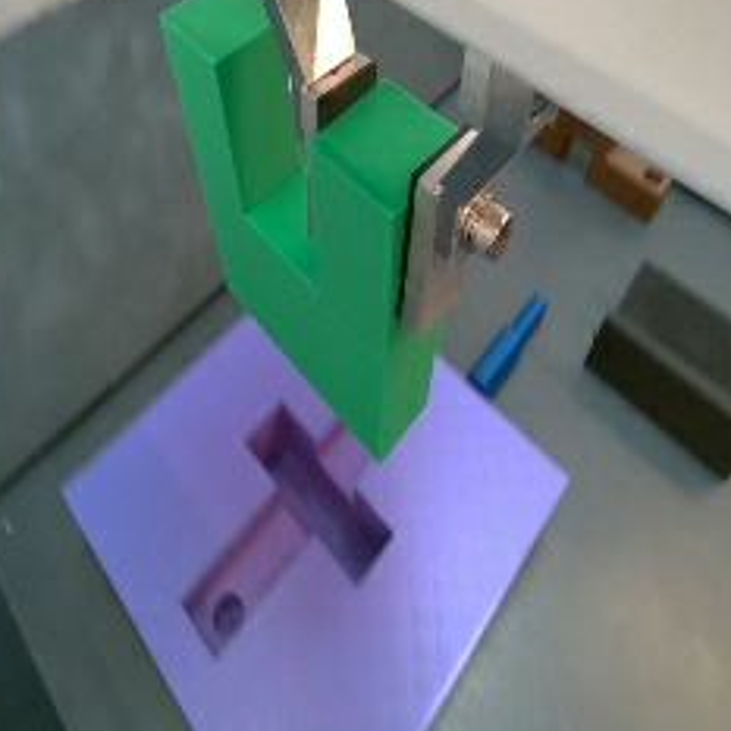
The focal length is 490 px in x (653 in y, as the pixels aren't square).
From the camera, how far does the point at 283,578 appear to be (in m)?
0.28

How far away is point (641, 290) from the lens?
435 millimetres

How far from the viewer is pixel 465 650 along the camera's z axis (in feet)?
0.89

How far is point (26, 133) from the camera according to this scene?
355mm

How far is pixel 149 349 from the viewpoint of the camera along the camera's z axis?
16.27 inches

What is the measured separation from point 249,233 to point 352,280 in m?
0.06

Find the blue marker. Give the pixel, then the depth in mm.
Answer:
(506,343), 408 mm

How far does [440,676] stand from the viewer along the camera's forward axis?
264mm

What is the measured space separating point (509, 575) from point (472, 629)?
0.110 feet

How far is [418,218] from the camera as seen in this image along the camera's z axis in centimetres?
11.8

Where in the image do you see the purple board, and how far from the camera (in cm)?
(459, 569), 29.0 cm

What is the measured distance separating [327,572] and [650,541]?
0.779 ft

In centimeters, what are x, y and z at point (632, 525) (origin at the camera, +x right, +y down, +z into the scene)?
(19.4, 8.7, 36.3)

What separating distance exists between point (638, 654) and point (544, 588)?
0.205 feet

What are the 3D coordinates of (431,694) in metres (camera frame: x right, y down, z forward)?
(0.035, 0.130, 0.260)

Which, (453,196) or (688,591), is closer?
(453,196)

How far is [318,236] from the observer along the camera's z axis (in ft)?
0.48

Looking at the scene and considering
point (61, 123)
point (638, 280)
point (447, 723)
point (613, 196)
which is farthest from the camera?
point (613, 196)

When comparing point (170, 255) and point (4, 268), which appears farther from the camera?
point (170, 255)
